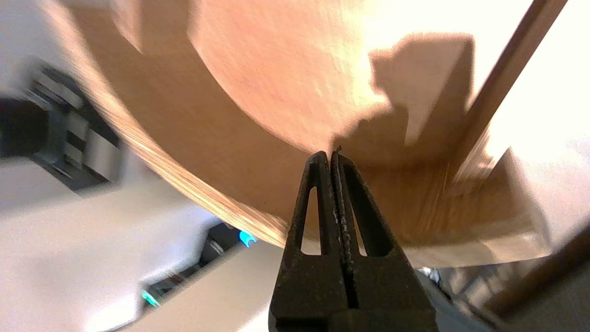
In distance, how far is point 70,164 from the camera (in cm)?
43.7

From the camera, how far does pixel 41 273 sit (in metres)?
0.166

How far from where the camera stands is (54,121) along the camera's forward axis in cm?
40.4

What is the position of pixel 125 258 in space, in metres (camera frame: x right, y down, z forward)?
(-0.130, 0.069, 0.222)

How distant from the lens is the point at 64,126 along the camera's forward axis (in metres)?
0.415

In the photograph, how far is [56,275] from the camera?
0.174 meters

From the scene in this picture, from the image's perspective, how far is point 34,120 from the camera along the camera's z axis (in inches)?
15.17

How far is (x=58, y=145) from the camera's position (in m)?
0.417

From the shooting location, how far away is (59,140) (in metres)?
0.416

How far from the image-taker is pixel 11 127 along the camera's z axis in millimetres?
362
